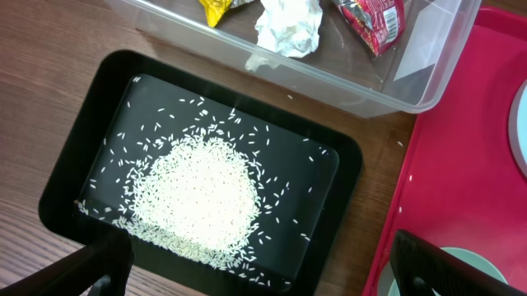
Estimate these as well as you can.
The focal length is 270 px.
(1) Euclidean distance, fingertips → the red tray at (459, 201)? Measure in cm. Tell me briefly.
Solution: Distance from the claw tips to the red tray at (459, 201) is estimated at 29.4 centimeters.
(2) Should the end effector go left or right so it's aligned with the black tray at (291, 258)? Tell me briefly.
Solution: To line up with the black tray at (291, 258), the gripper must shift right.
(3) Determine whether the gripper is lined up with the yellow wrapper at (212, 11) to a tolerance of 4 centimeters. (yes/no)
Solution: no
(4) Robot self-check: advance 7.1 centimeters in gripper direction; still short of the black tray at (291, 258)? (yes/no)
Solution: yes
